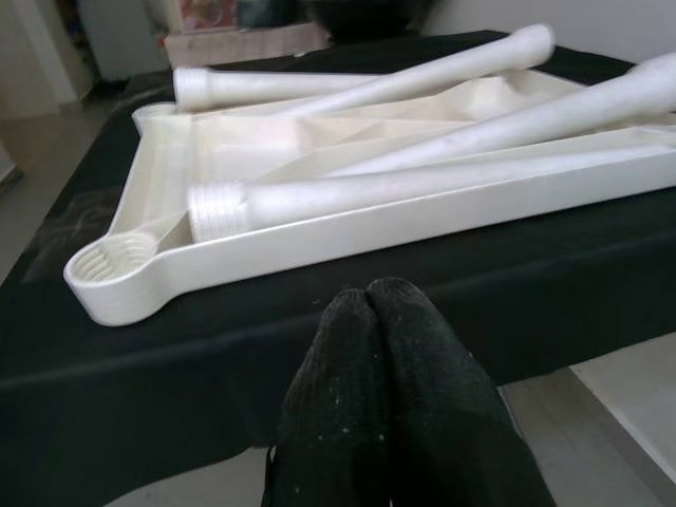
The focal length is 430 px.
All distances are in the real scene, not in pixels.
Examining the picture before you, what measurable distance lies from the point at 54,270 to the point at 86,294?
0.11 meters

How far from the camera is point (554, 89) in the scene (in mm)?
491

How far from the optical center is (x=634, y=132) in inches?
13.30

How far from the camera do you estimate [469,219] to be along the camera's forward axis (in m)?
0.28

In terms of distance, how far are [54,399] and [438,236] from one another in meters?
0.24

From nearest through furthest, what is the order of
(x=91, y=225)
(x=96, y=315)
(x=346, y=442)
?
(x=346, y=442) → (x=96, y=315) → (x=91, y=225)

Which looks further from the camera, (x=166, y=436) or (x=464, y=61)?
(x=464, y=61)

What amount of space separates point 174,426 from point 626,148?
35.7cm

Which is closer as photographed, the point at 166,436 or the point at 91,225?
the point at 166,436

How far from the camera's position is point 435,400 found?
0.06 m

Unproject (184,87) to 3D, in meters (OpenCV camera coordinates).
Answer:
(-0.176, -0.185, 0.470)

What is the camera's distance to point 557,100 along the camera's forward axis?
1.139 feet

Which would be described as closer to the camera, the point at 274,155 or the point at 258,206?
the point at 258,206

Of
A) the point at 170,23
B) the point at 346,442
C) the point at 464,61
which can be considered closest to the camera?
the point at 346,442

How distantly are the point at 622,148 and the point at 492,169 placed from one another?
11.0cm

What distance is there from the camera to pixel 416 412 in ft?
0.20

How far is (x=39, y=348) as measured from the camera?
23.6 cm

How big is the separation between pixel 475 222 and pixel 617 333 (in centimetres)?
13.2

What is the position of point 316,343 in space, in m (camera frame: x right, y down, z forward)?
(-0.005, 0.015, 0.076)

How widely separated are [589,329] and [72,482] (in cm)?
33.0

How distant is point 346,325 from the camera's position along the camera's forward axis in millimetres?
75

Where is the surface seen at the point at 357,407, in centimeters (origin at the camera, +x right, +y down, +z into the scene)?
(0.2, 2.1, 6.1)

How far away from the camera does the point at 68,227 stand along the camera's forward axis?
36.1cm
